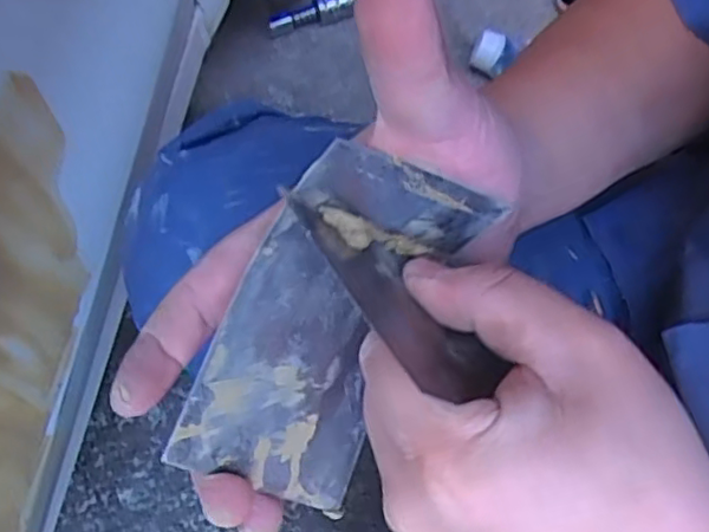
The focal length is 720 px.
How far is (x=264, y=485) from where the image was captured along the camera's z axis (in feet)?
0.765

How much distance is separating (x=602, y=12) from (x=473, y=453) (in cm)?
24.9

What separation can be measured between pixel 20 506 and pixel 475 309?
333 millimetres

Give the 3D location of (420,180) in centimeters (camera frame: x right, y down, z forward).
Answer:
(2.1, -2.8, 23.6)

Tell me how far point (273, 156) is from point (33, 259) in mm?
159

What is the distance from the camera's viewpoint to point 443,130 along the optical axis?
21.9 centimetres

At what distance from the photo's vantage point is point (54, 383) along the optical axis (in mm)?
443

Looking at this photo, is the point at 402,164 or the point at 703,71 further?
the point at 703,71

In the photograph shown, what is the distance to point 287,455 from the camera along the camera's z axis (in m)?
0.238

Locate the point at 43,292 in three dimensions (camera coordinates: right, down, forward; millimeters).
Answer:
(-187, 16, 425)

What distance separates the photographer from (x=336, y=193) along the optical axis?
8.92 inches

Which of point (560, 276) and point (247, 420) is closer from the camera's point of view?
point (247, 420)

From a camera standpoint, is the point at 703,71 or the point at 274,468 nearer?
the point at 274,468

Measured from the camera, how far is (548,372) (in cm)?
20.2

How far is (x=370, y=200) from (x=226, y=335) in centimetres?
6.4

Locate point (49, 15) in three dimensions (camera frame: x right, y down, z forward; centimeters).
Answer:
(-25.1, -20.5, 58.8)

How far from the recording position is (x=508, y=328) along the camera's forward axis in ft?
0.695

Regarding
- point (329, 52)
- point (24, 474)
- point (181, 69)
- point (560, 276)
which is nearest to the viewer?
point (560, 276)

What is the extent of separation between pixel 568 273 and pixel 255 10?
0.598 metres

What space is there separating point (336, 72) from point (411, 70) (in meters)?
0.730

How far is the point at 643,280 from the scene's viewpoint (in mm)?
387

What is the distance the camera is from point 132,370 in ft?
0.738

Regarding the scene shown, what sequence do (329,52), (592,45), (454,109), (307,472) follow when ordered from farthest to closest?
1. (329,52)
2. (592,45)
3. (307,472)
4. (454,109)
